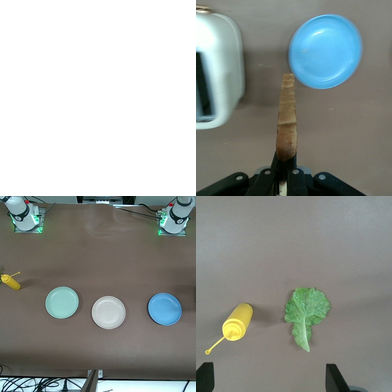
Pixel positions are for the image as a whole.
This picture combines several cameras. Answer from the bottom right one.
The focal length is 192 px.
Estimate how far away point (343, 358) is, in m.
0.567
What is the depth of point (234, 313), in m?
0.425
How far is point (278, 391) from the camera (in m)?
0.589
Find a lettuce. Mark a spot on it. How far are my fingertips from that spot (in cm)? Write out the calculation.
Where the fingertips would meet: at (271, 368), depth ≈ 16.4 cm
Lettuce: at (306, 310), depth ≈ 50.8 cm
Forward = object depth - fingertip depth = 50.8 - 16.4 = 34.4 cm
Right of the fingertips ≈ 7.0 cm
Down from the fingertips ≈ -2.7 cm
Total distance = √(forward² + right² + down²) = √(34.4² + 7.0² + (-2.7)²) = 35.2 cm
